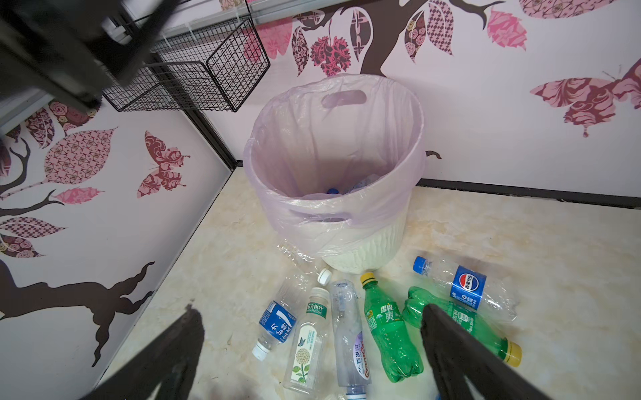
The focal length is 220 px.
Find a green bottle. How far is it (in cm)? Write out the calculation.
Location: (401, 360)
Opposite edges: (371, 332), (402, 319)
Apparent size = √((402 - 371)² + (332 - 319)²) = 34 px
Actual size ≈ 5.7 cm
Distance = focal length · actual size / apparent size = 220 · 5.7 / 34 = 36.9 cm
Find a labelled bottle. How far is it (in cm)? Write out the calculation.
Location: (352, 370)
Opposite edges: (334, 343), (362, 338)
Apparent size = √((362 - 334)² + (343 - 338)²) = 28 px
Actual size ≈ 5.0 cm
Distance = focal length · actual size / apparent size = 220 · 5.0 / 28 = 39.3 cm
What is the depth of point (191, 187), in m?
0.764
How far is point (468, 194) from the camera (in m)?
0.526
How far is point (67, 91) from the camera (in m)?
0.122
